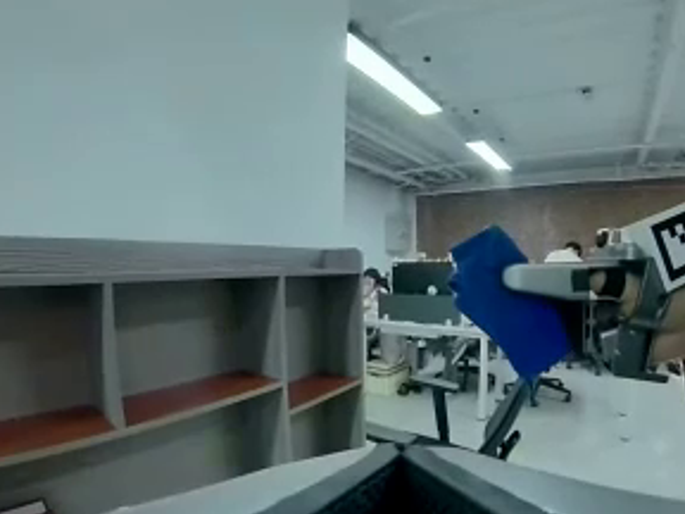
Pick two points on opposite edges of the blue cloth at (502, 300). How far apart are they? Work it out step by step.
Real size ~ 14.1 cm
Endpoints: (467, 242), (545, 370)
Size in pixels = sqrt((545 - 467)**2 + (370 - 242)**2) = 150 px
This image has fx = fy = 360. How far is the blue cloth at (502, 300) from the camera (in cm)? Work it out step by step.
Distance from the camera = focal length * real size / size in pixels = 360 * 14.1 / 150 = 33.8 cm
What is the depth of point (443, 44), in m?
2.468
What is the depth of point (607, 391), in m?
3.213
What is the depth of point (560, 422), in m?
2.657
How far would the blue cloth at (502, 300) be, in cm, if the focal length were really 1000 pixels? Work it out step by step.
Distance from the camera = focal length * real size / size in pixels = 1000 * 14.1 / 150 = 94.0 cm
